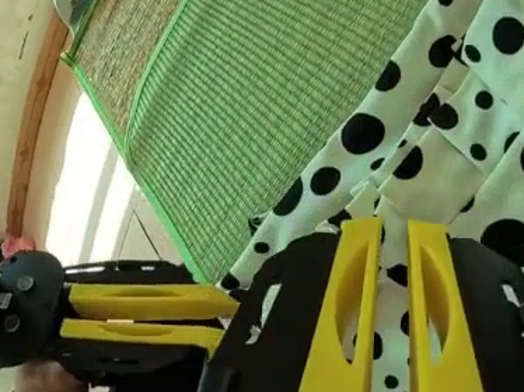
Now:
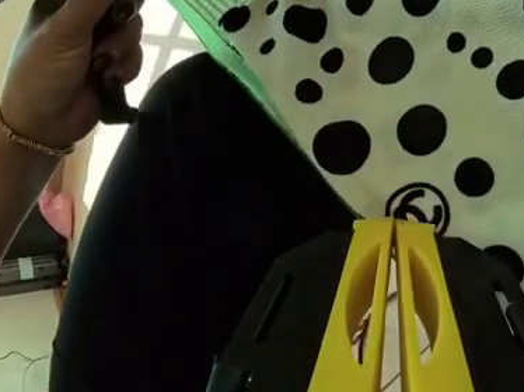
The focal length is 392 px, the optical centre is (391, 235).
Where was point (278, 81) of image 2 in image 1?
hidden
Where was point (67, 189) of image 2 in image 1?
[28, 232]
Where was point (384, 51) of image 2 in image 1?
hidden
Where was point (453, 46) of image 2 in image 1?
[388, 386]
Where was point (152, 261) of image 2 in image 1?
out of view
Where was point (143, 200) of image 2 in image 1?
out of view
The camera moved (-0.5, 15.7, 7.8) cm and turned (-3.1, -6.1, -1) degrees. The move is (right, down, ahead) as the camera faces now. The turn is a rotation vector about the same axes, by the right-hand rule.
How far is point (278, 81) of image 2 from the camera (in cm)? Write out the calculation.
Match in image 1: hidden, so can't triangulate
Depth ≈ 20.0 cm
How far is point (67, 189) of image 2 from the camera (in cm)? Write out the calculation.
Match in image 1: (28, 232)
Lens distortion: too large to triangulate
Depth ≈ 228.8 cm
